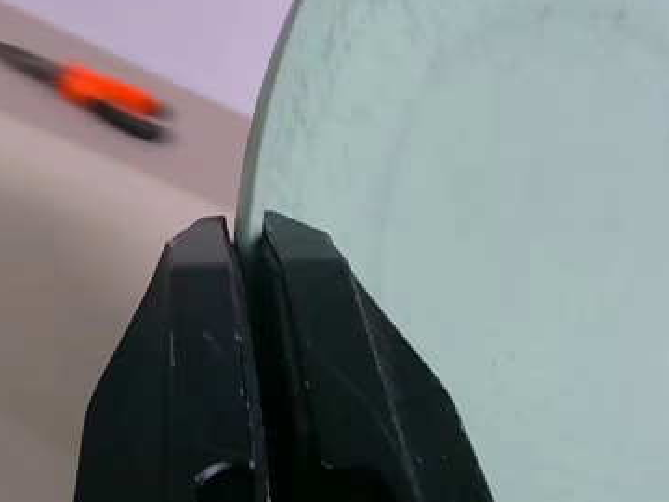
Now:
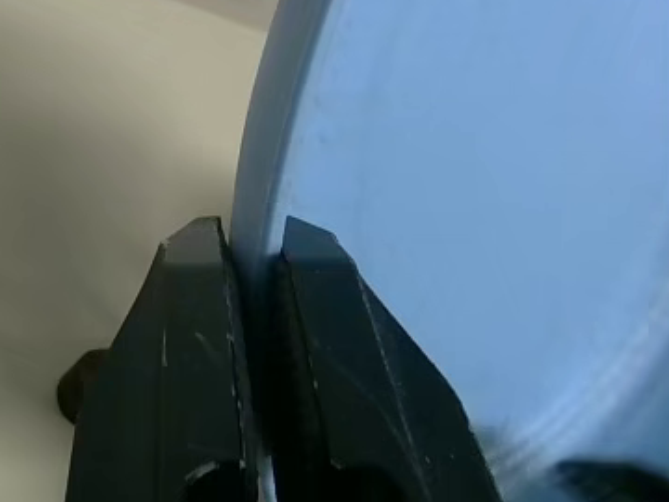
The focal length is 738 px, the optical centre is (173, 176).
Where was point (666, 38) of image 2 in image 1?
out of view
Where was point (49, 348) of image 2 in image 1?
out of view
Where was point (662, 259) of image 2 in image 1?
out of view
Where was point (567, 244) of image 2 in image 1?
out of view
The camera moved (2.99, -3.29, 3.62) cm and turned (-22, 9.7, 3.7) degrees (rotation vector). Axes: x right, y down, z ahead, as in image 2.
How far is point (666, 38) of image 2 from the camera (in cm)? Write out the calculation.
Match in image 1: out of view, so can't triangulate
Depth ≈ 16.3 cm
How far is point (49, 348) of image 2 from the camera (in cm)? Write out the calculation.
Match in image 1: out of view, so can't triangulate
Depth ≈ 27.7 cm
